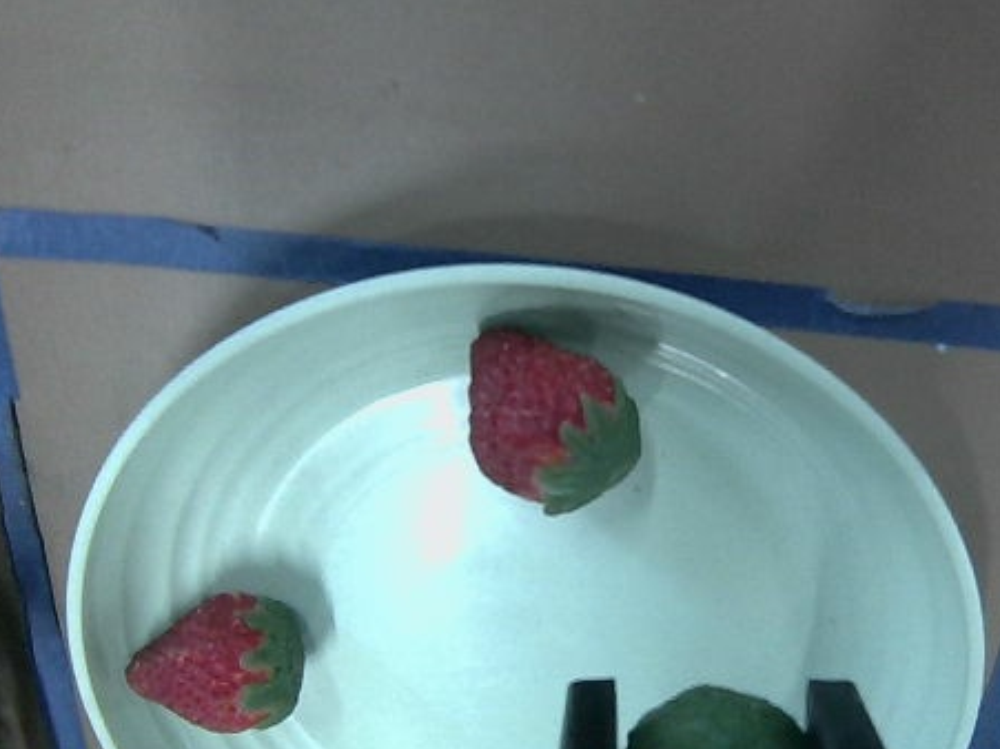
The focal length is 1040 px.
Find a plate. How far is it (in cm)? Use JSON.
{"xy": [779, 548], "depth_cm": 22.8}
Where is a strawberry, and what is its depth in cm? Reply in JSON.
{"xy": [557, 442], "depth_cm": 19.0}
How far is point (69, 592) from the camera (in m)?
0.212
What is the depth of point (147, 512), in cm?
21.3
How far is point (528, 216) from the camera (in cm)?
20.2
